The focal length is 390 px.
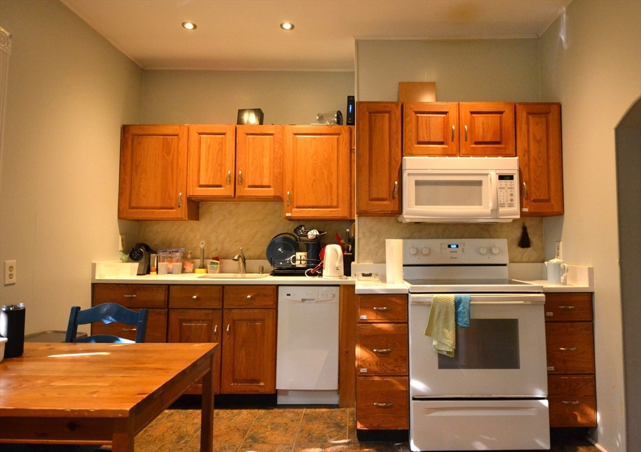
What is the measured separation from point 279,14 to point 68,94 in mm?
1444

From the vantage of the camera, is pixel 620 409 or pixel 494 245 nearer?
pixel 620 409

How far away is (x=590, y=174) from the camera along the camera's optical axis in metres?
2.28

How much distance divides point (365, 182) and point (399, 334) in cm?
101

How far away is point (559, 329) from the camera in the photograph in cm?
225

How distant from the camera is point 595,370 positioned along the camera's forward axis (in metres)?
2.23

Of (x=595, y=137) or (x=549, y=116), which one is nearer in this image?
(x=595, y=137)

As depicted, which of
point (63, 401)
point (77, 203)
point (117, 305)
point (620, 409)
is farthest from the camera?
point (77, 203)

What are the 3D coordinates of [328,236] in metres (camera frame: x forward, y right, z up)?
(3.27, 0.07, -0.08)

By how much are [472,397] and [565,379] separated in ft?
1.91

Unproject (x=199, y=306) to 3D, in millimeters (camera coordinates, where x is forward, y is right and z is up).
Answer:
(2684, -826, -551)

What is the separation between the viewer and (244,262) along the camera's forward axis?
3.20 m

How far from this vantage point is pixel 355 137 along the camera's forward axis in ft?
8.69

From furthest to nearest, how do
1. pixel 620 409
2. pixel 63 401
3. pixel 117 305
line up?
pixel 620 409, pixel 117 305, pixel 63 401

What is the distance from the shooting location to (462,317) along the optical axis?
2.08m

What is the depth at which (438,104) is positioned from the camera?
2.67m

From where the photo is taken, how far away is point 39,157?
2240 mm

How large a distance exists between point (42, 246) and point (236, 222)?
139cm

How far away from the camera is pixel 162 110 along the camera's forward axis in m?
3.41

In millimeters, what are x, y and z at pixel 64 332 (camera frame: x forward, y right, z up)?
(2240, -1456, -606)

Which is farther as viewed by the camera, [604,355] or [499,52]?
[499,52]

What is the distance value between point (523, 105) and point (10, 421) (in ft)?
9.81

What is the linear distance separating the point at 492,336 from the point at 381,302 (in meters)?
0.61
